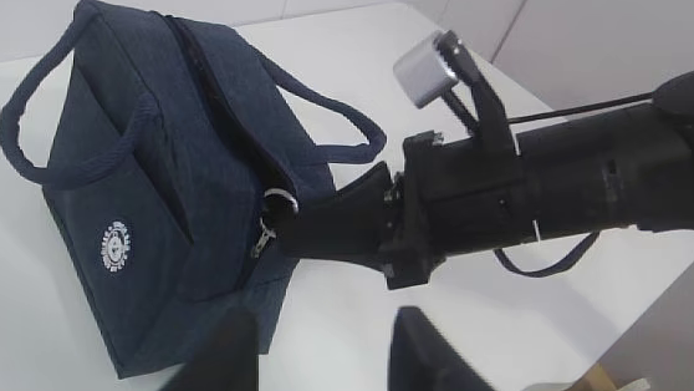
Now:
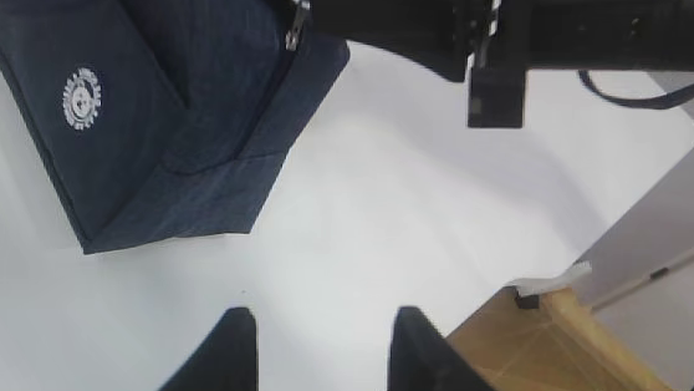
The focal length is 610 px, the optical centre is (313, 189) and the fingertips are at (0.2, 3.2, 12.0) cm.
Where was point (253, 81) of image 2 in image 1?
[237, 220]
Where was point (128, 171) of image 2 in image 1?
[152, 300]
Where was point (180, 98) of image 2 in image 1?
[187, 238]
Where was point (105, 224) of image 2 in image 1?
[134, 350]
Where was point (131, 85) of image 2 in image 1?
[152, 230]
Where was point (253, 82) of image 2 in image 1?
[238, 221]
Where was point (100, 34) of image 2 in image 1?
[129, 193]
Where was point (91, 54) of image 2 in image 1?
[122, 209]
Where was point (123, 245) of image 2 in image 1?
[152, 369]
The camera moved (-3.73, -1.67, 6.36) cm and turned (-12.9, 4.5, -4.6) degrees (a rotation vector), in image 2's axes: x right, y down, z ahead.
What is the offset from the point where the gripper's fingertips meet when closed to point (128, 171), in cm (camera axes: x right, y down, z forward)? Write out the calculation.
In image 1: (152, 300)
Lens distortion: small
With the camera's turn undone = (152, 300) rotated by (12.9, -4.5, 4.6) degrees = (99, 147)
Disparity in x = 99 - 128 = -29 px
Pixels from centre = 99 - 313 = -214 px
Depth = (focal length * move right - pixels from centre * move ahead) / disparity = (610 * (-3.73) - (-214) * 6.36) / (-29) = (-2275.3 - (-1361.04)) / (-29) = -914.26 / (-29) = 31.5 cm
Right of the camera = (x - centre x) * depth / focal length = (128 - 313) * 31.5 / 610 = -9.6 cm
Down from the camera = (y - centre y) * depth / focal length = (171 - 189) * 31.5 / 610 = -0.9 cm
Offset = (right, down, depth) - fingertips = (-9.6, -0.9, 31.5) - (0.2, 3.2, 12.0) = (-9.8, -4.1, 19.5) cm
Would closing now pinch that exact spot? no
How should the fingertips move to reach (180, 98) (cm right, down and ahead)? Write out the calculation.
In image 1: (187, 238)
Lens distortion: small
With the camera's turn undone = (187, 238) rotated by (12.9, -4.5, 4.6) degrees = (137, 87)
Disparity in x = 137 - 180 = -43 px
Pixels from centre = 137 - 313 = -176 px
Depth = (focal length * move right - pixels from centre * move ahead) / disparity = (610 * (-3.73) - (-176) * 6.36) / (-43) = (-2275.3 - (-1119.36)) / (-43) = -1155.94 / (-43) = 26.9 cm
Right of the camera = (x - centre x) * depth / focal length = (180 - 313) * 26.9 / 610 = -5.9 cm
Down from the camera = (y - centre y) * depth / focal length = (98 - 189) * 26.9 / 610 = -4.0 cm
Offset = (right, down, depth) - fingertips = (-5.9, -4.0, 26.9) - (0.2, 3.2, 12.0) = (-6.1, -7.2, 14.9) cm
Would closing now pinch that exact spot? no
